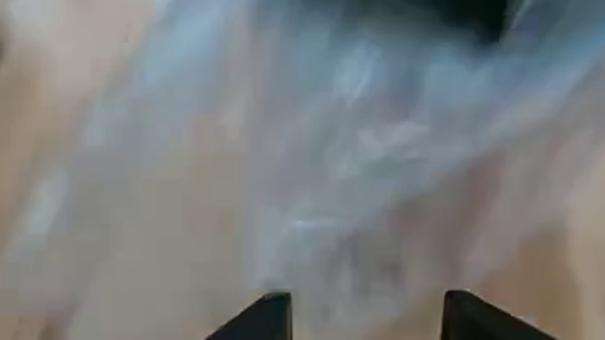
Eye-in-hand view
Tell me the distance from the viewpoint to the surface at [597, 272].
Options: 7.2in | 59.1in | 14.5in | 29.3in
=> 7.2in
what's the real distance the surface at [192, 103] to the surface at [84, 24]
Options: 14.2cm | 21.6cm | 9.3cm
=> 9.3cm
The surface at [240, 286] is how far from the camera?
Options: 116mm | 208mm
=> 208mm
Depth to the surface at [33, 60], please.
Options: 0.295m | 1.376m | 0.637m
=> 0.295m
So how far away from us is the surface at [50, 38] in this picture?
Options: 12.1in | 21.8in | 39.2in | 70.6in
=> 12.1in
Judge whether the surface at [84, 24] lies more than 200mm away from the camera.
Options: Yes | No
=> Yes
